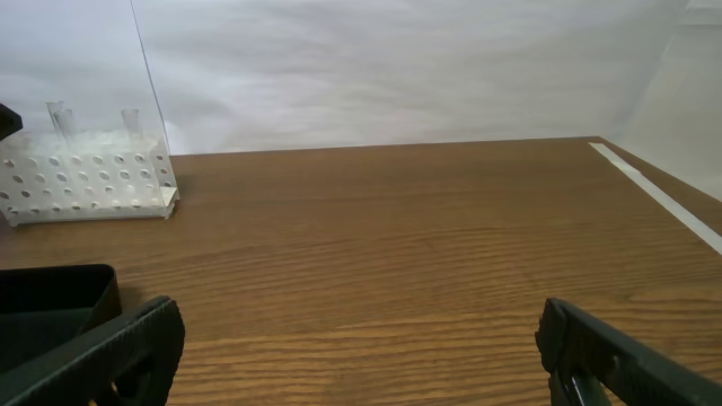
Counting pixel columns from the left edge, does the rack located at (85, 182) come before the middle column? Yes
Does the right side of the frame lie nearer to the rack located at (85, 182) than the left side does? No
